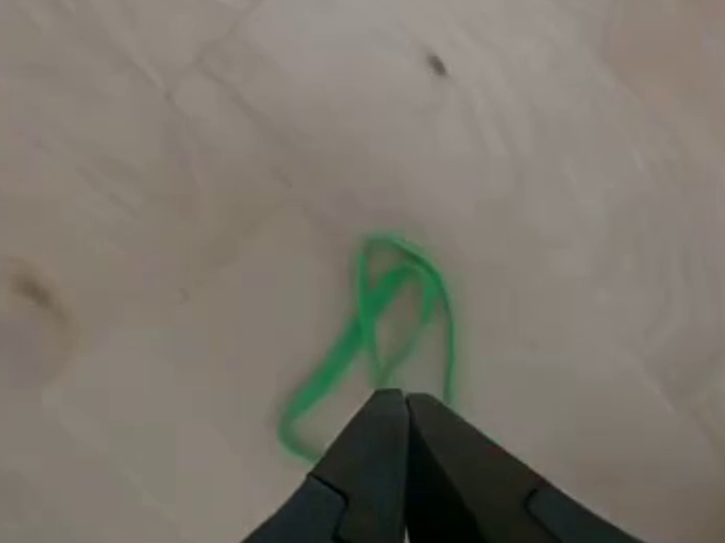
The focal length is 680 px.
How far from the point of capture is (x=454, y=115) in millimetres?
189

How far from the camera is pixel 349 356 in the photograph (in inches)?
7.79

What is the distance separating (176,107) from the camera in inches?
7.31

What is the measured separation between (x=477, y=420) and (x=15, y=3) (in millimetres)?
174

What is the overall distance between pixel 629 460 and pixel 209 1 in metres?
0.180

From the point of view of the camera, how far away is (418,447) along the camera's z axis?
84mm

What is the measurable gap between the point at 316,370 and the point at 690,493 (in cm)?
12.2

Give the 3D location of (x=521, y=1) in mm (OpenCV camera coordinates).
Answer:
(42, -72, 185)

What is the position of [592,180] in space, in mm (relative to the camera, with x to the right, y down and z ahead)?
(64, -25, 193)

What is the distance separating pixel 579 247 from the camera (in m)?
0.196

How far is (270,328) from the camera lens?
19.6 cm

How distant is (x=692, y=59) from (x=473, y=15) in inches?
2.43

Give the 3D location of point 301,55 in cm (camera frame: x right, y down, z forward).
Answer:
(-1.7, -5.8, 18.5)

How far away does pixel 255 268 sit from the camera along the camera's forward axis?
0.634ft

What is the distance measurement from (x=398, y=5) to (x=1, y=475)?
18.0 centimetres

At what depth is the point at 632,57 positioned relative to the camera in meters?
0.188

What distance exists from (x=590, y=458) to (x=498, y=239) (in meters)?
0.074

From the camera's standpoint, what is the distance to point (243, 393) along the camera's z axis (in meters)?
0.199
